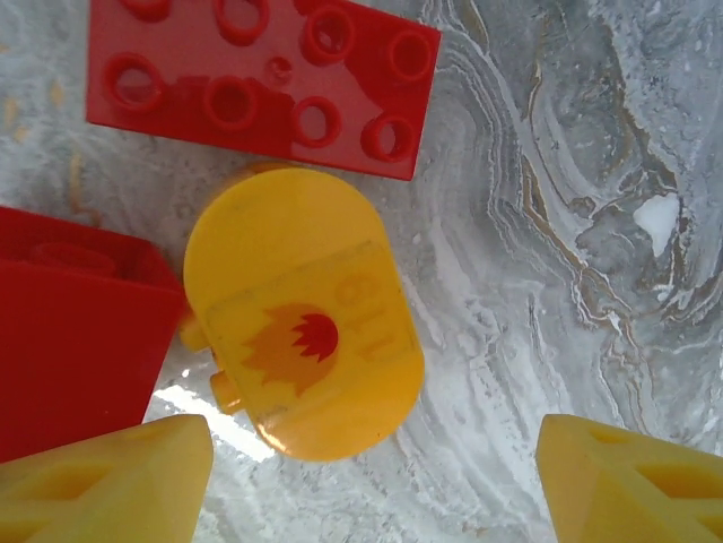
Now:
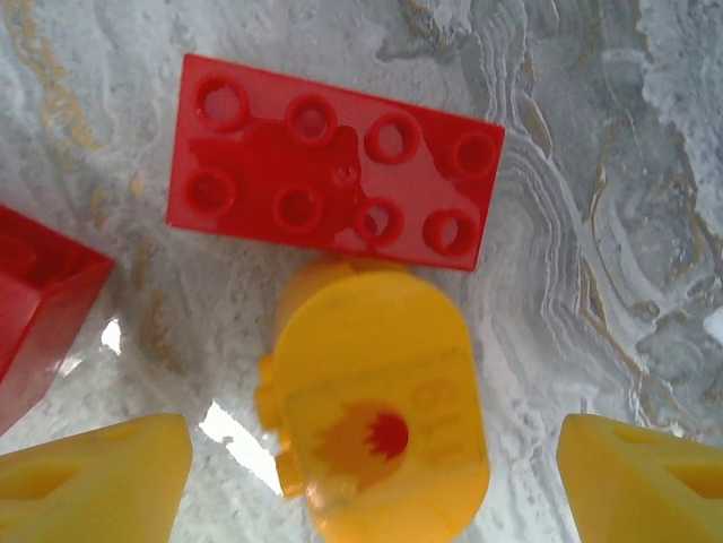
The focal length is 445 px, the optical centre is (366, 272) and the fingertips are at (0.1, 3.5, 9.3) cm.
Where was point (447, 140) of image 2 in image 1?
[383, 40]
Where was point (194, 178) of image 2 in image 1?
[114, 66]
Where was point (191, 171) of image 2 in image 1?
[110, 58]
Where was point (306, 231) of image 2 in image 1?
[241, 128]
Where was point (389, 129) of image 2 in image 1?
[323, 25]
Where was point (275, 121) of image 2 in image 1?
[202, 5]
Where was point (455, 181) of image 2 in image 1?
[392, 83]
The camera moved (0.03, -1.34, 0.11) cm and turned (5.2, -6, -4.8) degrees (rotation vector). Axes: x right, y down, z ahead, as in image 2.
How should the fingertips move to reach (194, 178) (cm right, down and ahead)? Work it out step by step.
Match in image 1: (114, 66)
Lens distortion: small
Without the rotation = (114, 66) rotated by (-5.2, 6, 4.8) degrees = (195, 105)
Parallax in y = 105 - 178 = -73 px
Pixels from centre = 105 - 272 = -167 px
Depth = (focal length * move down - pixels from centre * move ahead) / parallax = (445 * (-1.34) - (-167) * 0.11) / (-73) = (-596.3 - (-18.37)) / (-73) = -577.93 / (-73) = 7.9 cm
Right of the camera = (x - centre x) * depth / focal length = (194 - 366) * 7.9 / 445 = -3.1 cm
Down from the camera = (y - centre y) * depth / focal length = (178 - 272) * 7.9 / 445 = -1.7 cm
Offset = (right, down, depth) - fingertips = (-3.1, -1.7, 7.9) - (0.1, 3.5, 9.3) = (-3.2, -5.2, -1.4) cm
Would the fingertips close on that exact spot? no
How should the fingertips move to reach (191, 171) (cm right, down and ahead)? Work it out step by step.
Match in image 1: (110, 58)
Lens distortion: small
Without the rotation = (110, 58) rotated by (-5.2, 6, 4.8) degrees = (192, 98)
Parallax in y = 98 - 171 = -73 px
Pixels from centre = 98 - 272 = -174 px
Depth = (focal length * move down - pixels from centre * move ahead) / parallax = (445 * (-1.34) - (-174) * 0.11) / (-73) = (-596.3 - (-19.14)) / (-73) = -577.16 / (-73) = 7.9 cm
Right of the camera = (x - centre x) * depth / focal length = (191 - 366) * 7.9 / 445 = -3.1 cm
Down from the camera = (y - centre y) * depth / focal length = (171 - 272) * 7.9 / 445 = -1.8 cm
Offset = (right, down, depth) - fingertips = (-3.1, -1.8, 7.9) - (0.1, 3.5, 9.3) = (-3.2, -5.3, -1.4) cm
Would the fingertips close on that exact spot? no
